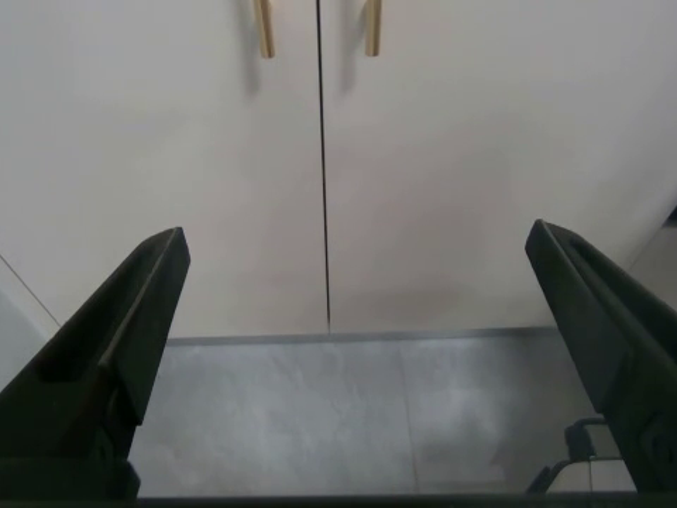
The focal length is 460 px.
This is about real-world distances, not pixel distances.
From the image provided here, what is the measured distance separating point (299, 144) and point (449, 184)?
0.160 metres

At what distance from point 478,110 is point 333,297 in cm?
29.8

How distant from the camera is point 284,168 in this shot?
1.464 feet

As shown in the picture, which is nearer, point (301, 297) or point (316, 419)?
point (301, 297)

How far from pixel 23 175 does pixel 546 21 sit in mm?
483

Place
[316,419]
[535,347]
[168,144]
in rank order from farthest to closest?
[535,347] > [316,419] > [168,144]

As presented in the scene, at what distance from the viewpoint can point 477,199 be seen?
19.42 inches

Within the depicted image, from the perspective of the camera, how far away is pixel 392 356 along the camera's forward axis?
2.500ft

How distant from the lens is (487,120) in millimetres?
421

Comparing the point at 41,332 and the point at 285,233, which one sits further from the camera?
the point at 41,332

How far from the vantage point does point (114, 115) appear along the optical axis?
1.281 ft

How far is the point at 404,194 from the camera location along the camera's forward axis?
48.0 cm

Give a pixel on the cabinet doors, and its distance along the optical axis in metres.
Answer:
[158,141], 0.414 metres

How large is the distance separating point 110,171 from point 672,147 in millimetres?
551

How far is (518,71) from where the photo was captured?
1.267ft

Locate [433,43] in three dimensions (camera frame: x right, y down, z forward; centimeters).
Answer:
(7.5, -16.6, 36.3)

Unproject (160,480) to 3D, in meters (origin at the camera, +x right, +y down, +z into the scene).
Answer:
(-0.248, 0.314, 0.619)

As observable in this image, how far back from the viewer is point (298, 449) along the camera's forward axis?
0.655 meters
